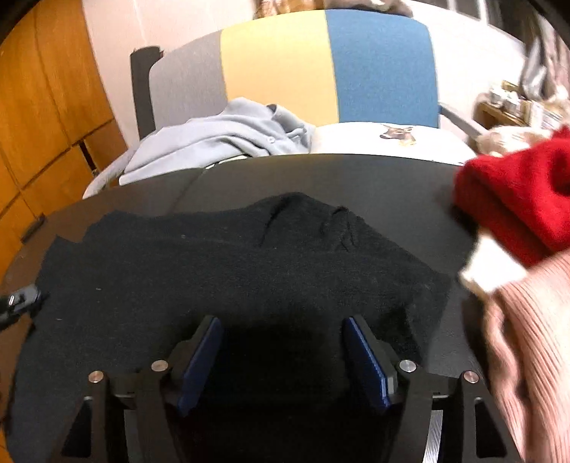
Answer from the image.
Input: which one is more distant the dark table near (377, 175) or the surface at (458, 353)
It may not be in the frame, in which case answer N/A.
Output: dark table near (377, 175)
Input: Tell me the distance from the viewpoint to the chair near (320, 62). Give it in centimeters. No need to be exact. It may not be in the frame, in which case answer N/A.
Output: 63
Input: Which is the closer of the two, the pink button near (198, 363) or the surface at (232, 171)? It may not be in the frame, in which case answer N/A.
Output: N/A
